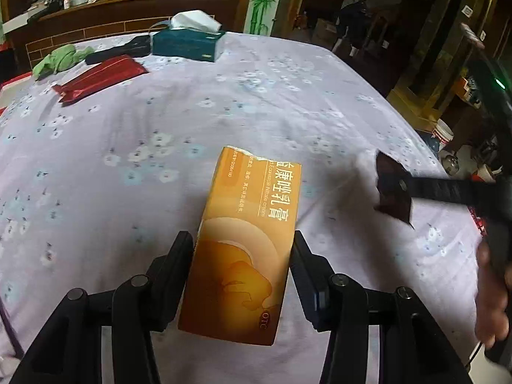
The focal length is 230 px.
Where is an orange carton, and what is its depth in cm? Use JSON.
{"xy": [247, 246], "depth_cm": 10.3}
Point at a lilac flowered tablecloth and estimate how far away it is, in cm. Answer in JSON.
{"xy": [167, 123], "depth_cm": 28.6}
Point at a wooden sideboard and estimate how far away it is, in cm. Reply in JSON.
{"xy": [130, 10], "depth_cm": 67.4}
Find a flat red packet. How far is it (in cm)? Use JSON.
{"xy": [100, 77], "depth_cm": 31.8}
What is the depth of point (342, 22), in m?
2.442
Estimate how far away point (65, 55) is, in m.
0.331
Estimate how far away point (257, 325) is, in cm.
8.5
